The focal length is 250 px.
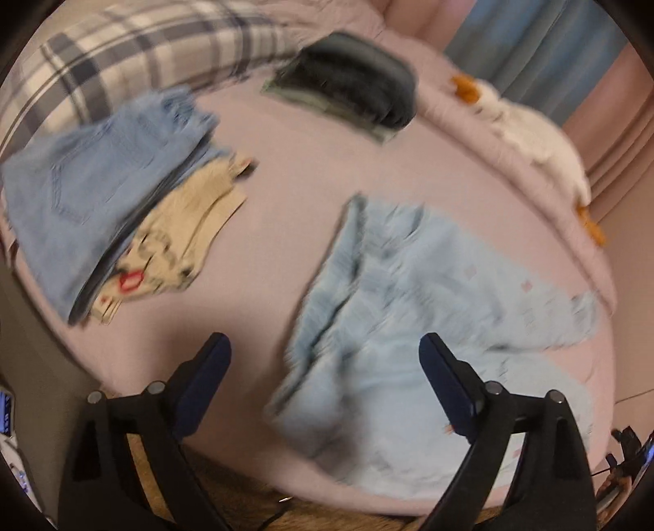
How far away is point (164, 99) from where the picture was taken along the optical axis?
17.9cm

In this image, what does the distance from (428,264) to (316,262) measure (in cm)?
12.2

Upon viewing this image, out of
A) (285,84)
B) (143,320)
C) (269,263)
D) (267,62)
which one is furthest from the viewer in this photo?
(267,62)

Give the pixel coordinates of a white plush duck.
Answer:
(531, 134)

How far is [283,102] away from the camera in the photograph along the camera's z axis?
0.348 m

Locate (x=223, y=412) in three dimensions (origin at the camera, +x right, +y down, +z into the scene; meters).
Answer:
(-0.073, 0.103, 0.144)

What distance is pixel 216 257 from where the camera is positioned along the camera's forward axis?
19.6 centimetres

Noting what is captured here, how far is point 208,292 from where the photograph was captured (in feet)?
0.594

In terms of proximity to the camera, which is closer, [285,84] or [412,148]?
[285,84]

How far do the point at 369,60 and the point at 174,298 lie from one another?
0.421 metres

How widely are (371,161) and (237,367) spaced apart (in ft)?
1.003

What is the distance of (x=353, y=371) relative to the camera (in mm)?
178

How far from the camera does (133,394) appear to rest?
124 millimetres

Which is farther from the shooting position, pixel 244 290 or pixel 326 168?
pixel 326 168

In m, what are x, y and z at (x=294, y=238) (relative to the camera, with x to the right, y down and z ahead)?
(-0.030, -0.026, 0.229)

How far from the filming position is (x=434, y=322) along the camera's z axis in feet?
0.725

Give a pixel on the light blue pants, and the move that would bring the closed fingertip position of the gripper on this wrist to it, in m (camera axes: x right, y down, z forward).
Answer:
(408,311), offset (0.073, 0.006, 0.084)

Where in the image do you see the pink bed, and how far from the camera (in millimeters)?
(270, 212), 234 millimeters

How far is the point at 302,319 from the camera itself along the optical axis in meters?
0.184

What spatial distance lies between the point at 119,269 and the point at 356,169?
0.287 m
